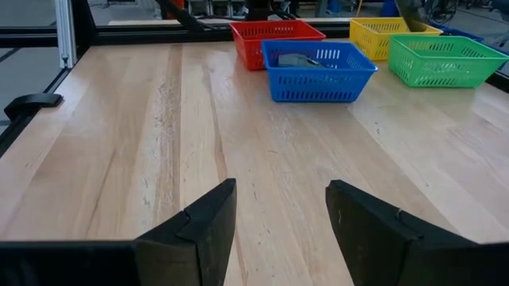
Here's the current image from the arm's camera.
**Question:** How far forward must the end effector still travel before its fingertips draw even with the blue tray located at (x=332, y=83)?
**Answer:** 26.8cm

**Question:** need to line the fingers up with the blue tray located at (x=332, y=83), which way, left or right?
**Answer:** Right

